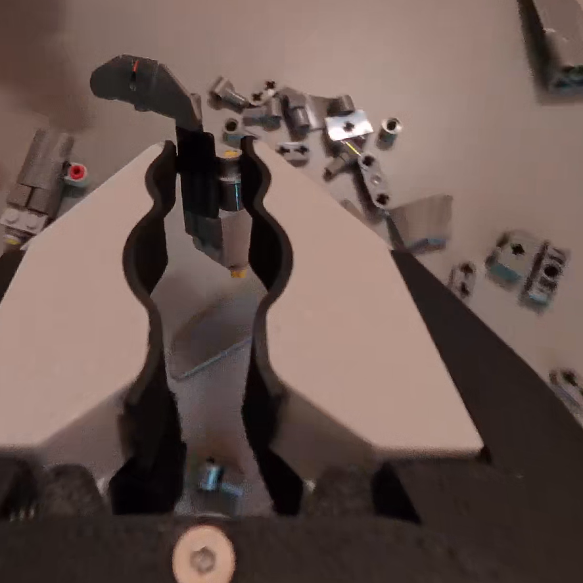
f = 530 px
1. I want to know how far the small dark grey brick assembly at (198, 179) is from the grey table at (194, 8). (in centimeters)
12.8 cm
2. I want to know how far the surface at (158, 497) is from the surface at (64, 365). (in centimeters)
12.7 cm
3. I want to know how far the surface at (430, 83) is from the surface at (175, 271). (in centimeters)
13.1 cm
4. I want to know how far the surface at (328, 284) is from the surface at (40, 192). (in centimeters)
14.2 cm
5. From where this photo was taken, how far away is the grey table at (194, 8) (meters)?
0.218 m
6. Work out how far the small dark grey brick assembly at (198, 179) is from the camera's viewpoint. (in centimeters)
13.8 cm
